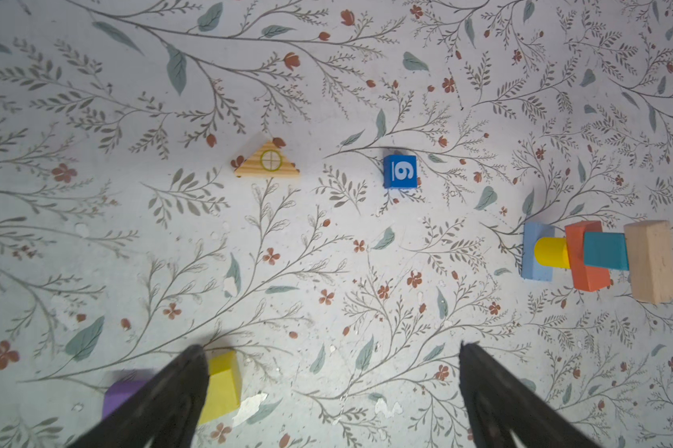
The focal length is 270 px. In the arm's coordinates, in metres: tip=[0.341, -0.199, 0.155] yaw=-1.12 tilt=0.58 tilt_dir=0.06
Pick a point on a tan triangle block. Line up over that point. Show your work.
Tan triangle block: pixel (267, 161)
Going straight down, the gripper lands at: (293, 279)
Offset right in the image ≈ -0.023 m
Offset up in the image ≈ 0.097 m
Image right, in the arm's axes = (cos(yaw), sin(yaw)) = (cos(-1.12), sin(-1.12)) = (0.436, -0.900)
Image up, in the arm's axes = (-sin(yaw), cos(yaw)) = (0.900, 0.436)
Move = offset right · image right + offset up · image up = -0.023 · (0.436, -0.900) + 0.097 · (0.900, 0.436) = (0.077, 0.063) m
Target = tip + move = (0.341, -0.199) + (0.077, 0.063) = (0.418, -0.136) m
Length of the move = √(0.077² + 0.063²) = 0.099 m
Lined up to begin with (within 0.02 m)? 0.099 ≥ 0.02, so no
